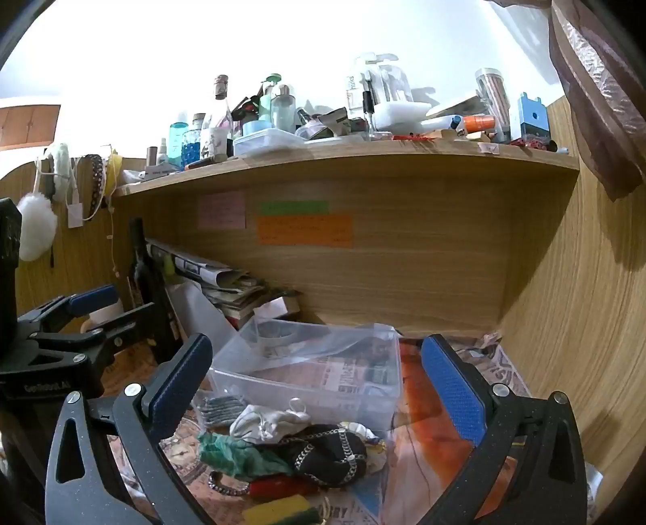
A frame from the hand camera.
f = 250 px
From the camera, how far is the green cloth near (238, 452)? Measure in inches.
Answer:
7.8 in.
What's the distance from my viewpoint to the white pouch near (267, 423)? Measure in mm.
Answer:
202 mm.
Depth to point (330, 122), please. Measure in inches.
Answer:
8.4 in.
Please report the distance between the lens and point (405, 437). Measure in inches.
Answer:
9.8 in.
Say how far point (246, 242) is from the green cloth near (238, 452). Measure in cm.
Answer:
43.5 cm.
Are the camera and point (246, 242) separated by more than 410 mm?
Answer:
Yep.
